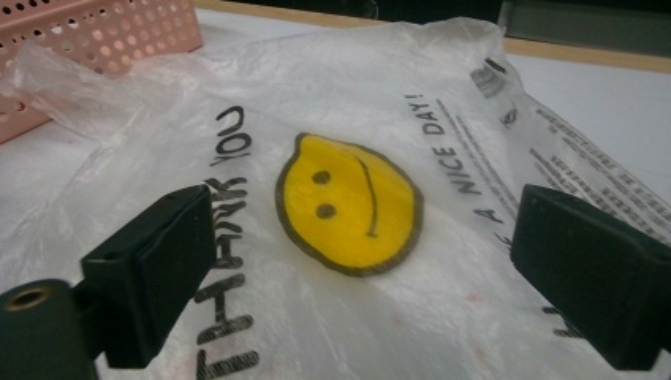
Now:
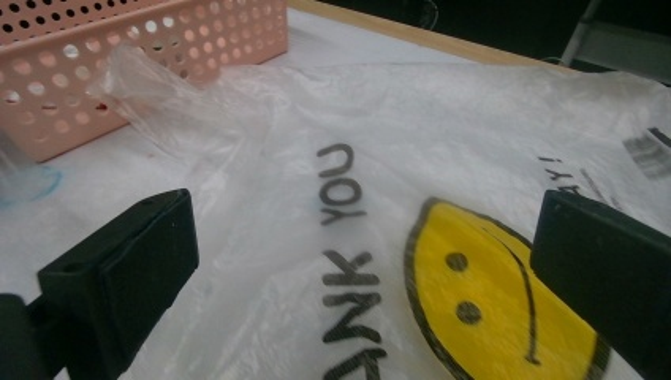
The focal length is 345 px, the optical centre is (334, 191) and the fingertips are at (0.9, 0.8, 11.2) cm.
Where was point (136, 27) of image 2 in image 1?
[40, 29]
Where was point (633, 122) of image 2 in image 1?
[477, 57]
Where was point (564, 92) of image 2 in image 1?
[423, 41]
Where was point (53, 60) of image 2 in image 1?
out of view
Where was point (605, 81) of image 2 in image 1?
[451, 27]
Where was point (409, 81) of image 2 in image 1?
[296, 50]
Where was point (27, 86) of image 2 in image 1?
out of view
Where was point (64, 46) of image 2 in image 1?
out of view
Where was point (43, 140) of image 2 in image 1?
out of view
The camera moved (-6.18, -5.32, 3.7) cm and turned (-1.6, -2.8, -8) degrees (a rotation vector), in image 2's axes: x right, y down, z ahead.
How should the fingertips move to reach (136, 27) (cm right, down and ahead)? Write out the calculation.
In image 1: (40, 29)
Lens distortion: small
With the camera's turn undone = (40, 29) rotated by (1.6, 2.8, 8) degrees = (89, -14)
Disparity in x = 89 - 136 = -47 px
Pixels from centre = 89 - 334 = -245 px
Depth = (focal length * move right - pixels from centre * move ahead) / disparity = (345 * (-6.18) - (-245) * 3.7) / (-47) = (-2132.1 - (-906.5)) / (-47) = -1225.6 / (-47) = 26.1 cm
Right of the camera: about -15.1 cm
Down from the camera: about -12.5 cm
Offset = (right, down, depth) - fingertips = (-15.1, -12.5, 26.1) - (0.9, 0.8, 11.2) = (-16.0, -13.3, 14.9) cm
Between the fingers? no
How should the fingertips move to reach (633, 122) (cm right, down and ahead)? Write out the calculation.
In image 1: (477, 57)
Lens distortion: small
With the camera's turn undone = (477, 57) rotated by (1.6, 2.8, 8) degrees = (518, 66)
Disparity in x = 518 - 633 = -115 px
Pixels from centre = 518 - 334 = 184 px
Depth = (focal length * move right - pixels from centre * move ahead) / disparity = (345 * (-6.18) - 184 * 3.7) / (-115) = (-2132.1 - 680.8) / (-115) = -2812.9 / (-115) = 24.5 cm
Right of the camera: about 21.5 cm
Down from the camera: about -4.9 cm
Offset = (right, down, depth) - fingertips = (21.5, -4.9, 24.5) - (0.9, 0.8, 11.2) = (20.6, -5.7, 13.3) cm
Between the fingers? no
